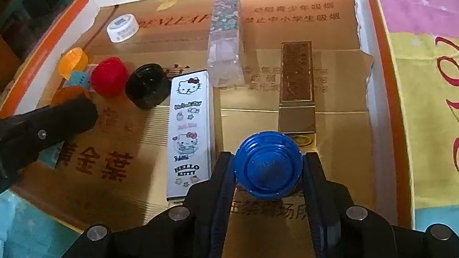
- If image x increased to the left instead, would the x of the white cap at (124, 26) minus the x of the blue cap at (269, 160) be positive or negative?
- positive
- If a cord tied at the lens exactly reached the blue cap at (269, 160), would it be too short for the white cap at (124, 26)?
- yes
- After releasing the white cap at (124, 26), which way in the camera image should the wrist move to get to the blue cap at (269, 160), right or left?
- right
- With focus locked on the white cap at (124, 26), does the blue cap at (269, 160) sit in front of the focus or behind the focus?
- in front of the focus
